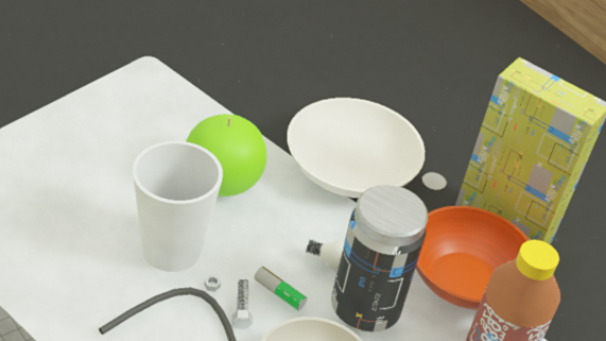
When you look at this photo, can you tell me which of the two, the bottle at x=514, y=316 or the spot at x=282, y=108, is positioned farther away from the camera that took it?
That's the spot at x=282, y=108.
When you look at this photo, can you tell me which of the two, the spot at x=45, y=43 or the box at x=532, y=149, is positioned farther away from the camera that took it?
That's the spot at x=45, y=43.
When you look at this photo, can you tell me which of the two, the spot at x=318, y=131 or the bolt at x=242, y=311, is positioned farther away from the camera that took it?
That's the spot at x=318, y=131.
When you look at this photo, can you tell me which of the two, the spot at x=182, y=269 or the spot at x=273, y=90, is positioned farther away from the camera that took it?
That's the spot at x=273, y=90.
Distance between the spot at x=369, y=177 and the box at x=532, y=149 please
No need to be exact.
About 180 mm apart.
How far away does the bowl at x=355, y=146 sit from the point where this was shot? No need to be exact.
Maybe 1089 mm.
From where this photo was taken, how far away is the spot at x=310, y=278? No need to be exact.
Maybe 956 mm.
